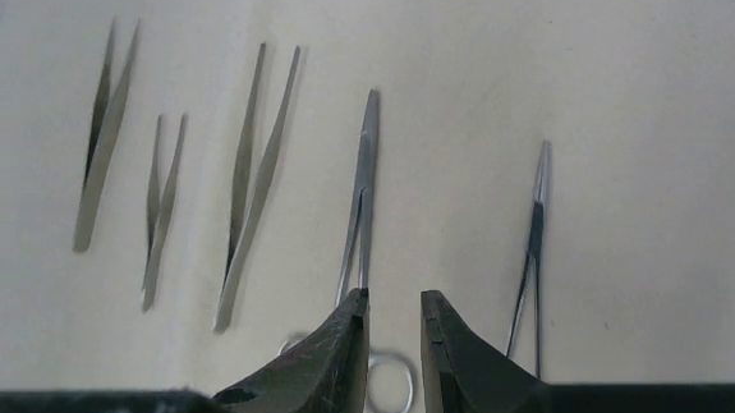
- fingertip plane to the thin metal tweezers seen at [243, 226]: 76 mm.
- left or right from the jaws to the thin metal tweezers seen at [243, 226]: Left.
- the thin metal instrument seen at [109, 105] left-right offset relative to the gripper: Left: 164 mm.
- forward distance from the fingertips along the approach axis to the thin metal instrument seen at [109, 105]: 153 mm.
